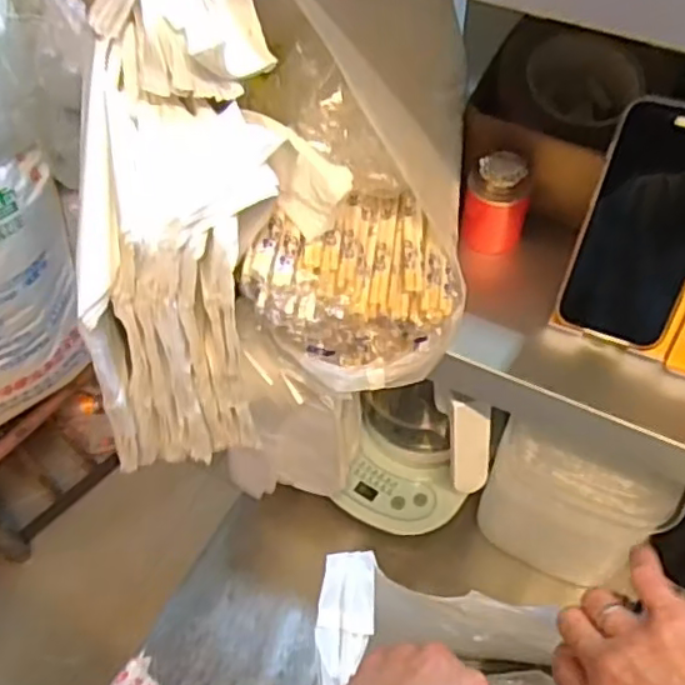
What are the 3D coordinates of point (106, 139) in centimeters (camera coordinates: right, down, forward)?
(-11.9, -10.2, 38.4)

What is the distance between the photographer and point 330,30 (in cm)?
39.0

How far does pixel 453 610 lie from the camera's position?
491mm

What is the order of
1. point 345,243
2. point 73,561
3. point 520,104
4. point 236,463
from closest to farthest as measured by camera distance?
point 345,243
point 520,104
point 236,463
point 73,561

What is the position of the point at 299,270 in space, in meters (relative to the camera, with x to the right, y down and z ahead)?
(-0.026, -0.042, 0.444)

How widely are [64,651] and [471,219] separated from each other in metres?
1.449

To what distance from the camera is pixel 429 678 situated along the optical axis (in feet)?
1.295

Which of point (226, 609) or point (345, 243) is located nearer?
point (345, 243)

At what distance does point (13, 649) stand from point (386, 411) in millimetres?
1244

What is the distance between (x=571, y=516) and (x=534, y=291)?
7.31 inches

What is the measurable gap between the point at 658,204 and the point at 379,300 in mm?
244

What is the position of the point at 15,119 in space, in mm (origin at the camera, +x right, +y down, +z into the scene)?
(-441, -299, 1023)

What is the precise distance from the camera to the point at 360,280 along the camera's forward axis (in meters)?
0.459

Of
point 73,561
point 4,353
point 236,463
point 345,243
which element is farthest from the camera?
point 73,561

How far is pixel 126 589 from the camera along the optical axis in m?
1.643

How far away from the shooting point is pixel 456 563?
30.00 inches

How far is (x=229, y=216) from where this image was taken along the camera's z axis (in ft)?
1.276

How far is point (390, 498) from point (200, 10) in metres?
0.499

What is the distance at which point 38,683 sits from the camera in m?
1.529

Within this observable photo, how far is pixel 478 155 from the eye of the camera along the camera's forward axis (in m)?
0.546

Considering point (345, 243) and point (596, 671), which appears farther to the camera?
point (345, 243)

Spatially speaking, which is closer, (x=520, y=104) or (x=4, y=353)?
(x=520, y=104)

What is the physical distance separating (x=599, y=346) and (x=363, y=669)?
0.265m
